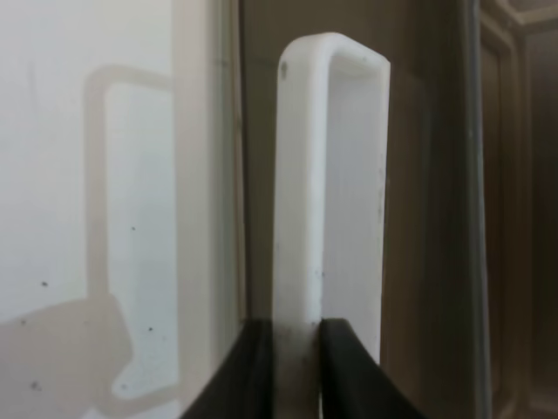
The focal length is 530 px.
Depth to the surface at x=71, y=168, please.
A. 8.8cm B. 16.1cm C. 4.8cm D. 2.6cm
B
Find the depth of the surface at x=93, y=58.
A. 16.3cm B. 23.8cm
A
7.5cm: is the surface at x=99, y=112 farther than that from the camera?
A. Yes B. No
A
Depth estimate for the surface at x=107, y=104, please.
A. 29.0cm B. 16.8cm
B
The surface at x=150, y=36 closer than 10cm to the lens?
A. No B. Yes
A
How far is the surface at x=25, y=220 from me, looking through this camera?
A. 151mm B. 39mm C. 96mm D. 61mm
A
